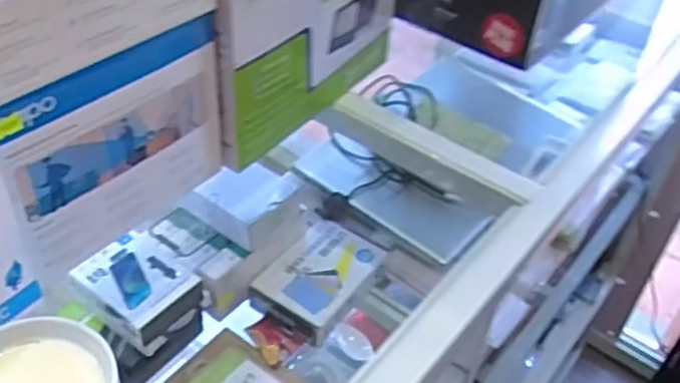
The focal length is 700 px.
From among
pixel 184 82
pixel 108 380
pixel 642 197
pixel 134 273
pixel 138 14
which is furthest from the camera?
pixel 642 197

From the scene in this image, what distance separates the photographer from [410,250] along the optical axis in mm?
873

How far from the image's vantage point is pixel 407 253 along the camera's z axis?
34.52 inches

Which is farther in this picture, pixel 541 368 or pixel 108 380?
pixel 541 368

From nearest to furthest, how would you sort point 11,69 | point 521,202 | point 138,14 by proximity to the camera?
1. point 11,69
2. point 138,14
3. point 521,202

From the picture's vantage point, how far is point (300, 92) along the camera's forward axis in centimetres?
62.2

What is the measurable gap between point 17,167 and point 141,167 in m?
0.106

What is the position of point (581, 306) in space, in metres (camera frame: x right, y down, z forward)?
(0.499, 0.237, 1.441)

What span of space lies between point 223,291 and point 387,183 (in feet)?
0.879

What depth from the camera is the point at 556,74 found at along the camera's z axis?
1.140 meters

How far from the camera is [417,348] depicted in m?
0.487

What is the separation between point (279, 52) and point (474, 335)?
1.291ft

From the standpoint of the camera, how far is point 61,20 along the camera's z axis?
1.313ft

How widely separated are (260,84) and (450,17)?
294mm

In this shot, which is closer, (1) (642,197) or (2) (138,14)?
(2) (138,14)

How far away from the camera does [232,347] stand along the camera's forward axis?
0.756 metres

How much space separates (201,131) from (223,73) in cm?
5.2

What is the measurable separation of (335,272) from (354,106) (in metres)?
0.216

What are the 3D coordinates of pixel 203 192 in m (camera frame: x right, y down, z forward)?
(-0.151, 0.001, 0.770)

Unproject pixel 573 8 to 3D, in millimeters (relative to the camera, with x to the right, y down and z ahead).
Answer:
(254, -200, 761)

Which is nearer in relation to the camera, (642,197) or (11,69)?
(11,69)

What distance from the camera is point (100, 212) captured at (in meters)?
0.511

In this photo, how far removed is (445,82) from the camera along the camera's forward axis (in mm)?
1125
